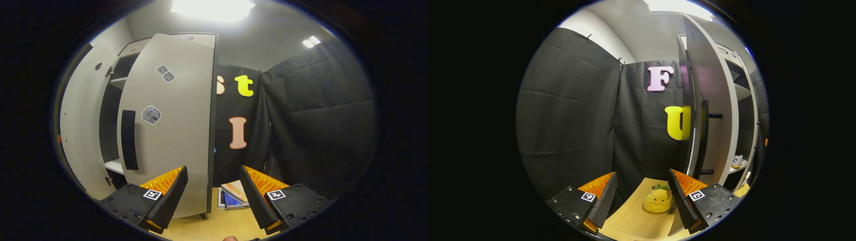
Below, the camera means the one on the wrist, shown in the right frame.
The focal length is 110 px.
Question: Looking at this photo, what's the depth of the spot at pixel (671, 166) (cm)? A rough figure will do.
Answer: 99 centimeters

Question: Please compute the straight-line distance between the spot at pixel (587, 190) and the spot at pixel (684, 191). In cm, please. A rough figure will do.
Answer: 10 centimeters

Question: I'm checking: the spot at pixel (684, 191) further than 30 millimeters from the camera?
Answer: yes

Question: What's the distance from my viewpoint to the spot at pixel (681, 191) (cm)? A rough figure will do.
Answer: 8 centimeters

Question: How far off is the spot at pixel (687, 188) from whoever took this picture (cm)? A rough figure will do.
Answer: 8 centimeters

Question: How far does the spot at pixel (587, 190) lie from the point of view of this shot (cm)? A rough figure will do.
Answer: 8 centimeters

